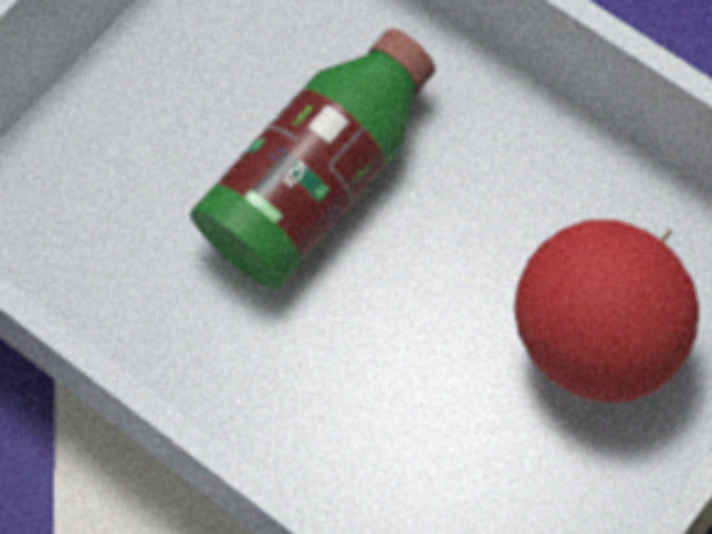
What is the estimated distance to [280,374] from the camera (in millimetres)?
811

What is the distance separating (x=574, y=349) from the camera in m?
0.735

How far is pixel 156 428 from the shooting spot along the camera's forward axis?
28.77 inches

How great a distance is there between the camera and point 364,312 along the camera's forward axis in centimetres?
81.9

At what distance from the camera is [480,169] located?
842mm

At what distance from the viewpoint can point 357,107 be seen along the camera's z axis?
804 millimetres

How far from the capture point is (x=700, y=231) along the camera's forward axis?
0.820 m

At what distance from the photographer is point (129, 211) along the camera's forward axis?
0.849 meters

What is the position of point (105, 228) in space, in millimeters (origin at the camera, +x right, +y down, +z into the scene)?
(-114, -17, 847)

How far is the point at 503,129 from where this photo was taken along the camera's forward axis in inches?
33.44

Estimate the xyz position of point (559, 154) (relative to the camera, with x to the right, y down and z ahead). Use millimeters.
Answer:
(94, -52, 842)
